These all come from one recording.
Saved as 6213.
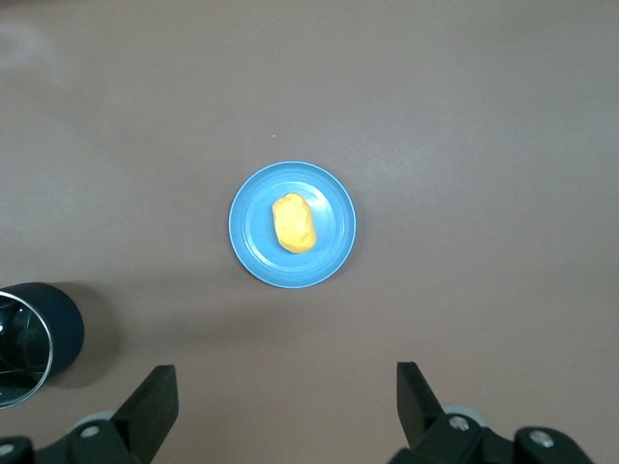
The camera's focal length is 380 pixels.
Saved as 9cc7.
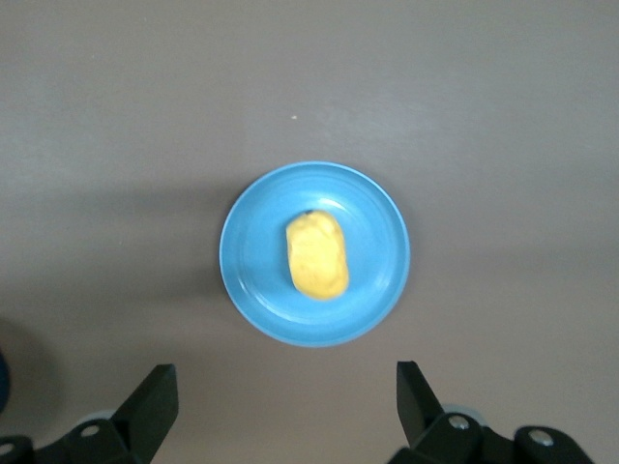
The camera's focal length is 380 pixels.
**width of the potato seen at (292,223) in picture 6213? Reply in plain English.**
It measures about 2 in.

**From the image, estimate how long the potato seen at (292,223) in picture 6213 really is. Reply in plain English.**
It comes to about 4 in.

